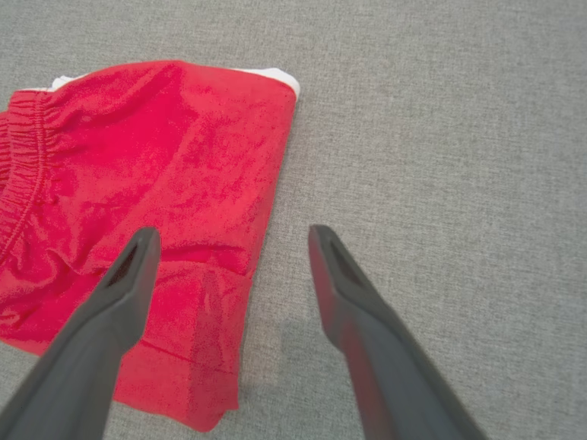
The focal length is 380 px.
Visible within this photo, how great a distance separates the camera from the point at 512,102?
0.229 meters

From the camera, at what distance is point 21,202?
6.75 inches

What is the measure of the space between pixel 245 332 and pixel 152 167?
97 millimetres

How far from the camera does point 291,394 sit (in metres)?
0.192

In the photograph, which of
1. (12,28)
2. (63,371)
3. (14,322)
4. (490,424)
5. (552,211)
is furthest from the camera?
(12,28)

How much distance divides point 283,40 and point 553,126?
158 millimetres

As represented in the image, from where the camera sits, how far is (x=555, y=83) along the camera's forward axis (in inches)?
9.21

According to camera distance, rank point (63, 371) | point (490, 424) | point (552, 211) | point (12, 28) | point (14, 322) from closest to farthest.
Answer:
point (63, 371), point (14, 322), point (490, 424), point (552, 211), point (12, 28)

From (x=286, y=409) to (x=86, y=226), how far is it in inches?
5.30

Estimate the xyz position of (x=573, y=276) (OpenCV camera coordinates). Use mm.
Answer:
(134, 27, 208)

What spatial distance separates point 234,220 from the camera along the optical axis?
17.2 centimetres

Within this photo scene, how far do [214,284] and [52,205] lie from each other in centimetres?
9.7

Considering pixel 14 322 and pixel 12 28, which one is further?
pixel 12 28

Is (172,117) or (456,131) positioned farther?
(456,131)

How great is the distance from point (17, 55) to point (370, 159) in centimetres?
25.7

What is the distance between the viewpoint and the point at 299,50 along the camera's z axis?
237 mm

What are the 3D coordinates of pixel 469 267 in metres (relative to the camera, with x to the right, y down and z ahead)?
(0.086, 0.024, 0.207)

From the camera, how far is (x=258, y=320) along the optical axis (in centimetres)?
19.8

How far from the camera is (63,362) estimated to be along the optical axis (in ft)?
0.197

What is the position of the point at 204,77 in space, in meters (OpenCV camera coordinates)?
(-0.044, -0.071, 0.179)

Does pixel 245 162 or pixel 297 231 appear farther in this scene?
pixel 297 231

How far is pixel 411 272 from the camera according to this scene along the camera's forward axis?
20.5cm

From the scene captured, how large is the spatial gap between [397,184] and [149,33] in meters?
0.189
